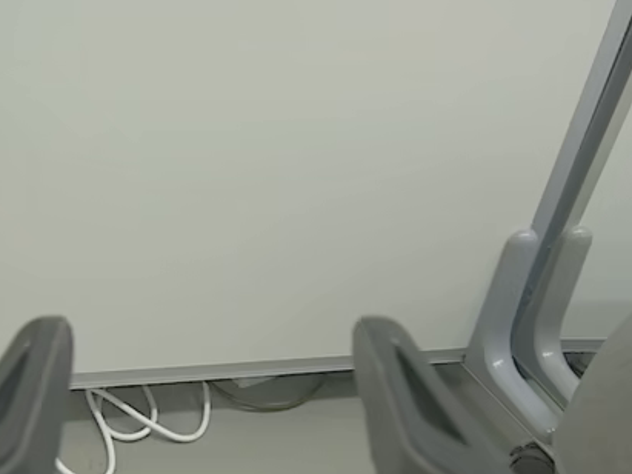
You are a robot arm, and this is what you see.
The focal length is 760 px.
Which of the two, the spot at column 120, row 257 or the spot at column 294, row 394, is further from the camera? Use a full sentence.
Answer: As for the spot at column 120, row 257 and the spot at column 294, row 394, the farther away is the spot at column 294, row 394.
depth from camera for the spot at column 272, row 430
Report lengths in m. Use a full sentence.
Answer: Along the camera's viewing axis, the spot at column 272, row 430 is 0.851 meters out.
For this image, determine the depth of the spot at column 439, row 166. Report lengths in m. Use a full sentence.
Answer: The distance from the camera to the spot at column 439, row 166 is 0.785 meters.
The spot at column 526, row 102 — depth, in m? Use a full sentence.
Answer: Along the camera's viewing axis, the spot at column 526, row 102 is 0.787 meters out.
How far is the spot at column 391, row 23 from where the picture was taken, in m? Use a full sentence.
Answer: From the viewpoint of this photo, the spot at column 391, row 23 is 0.690 meters away.
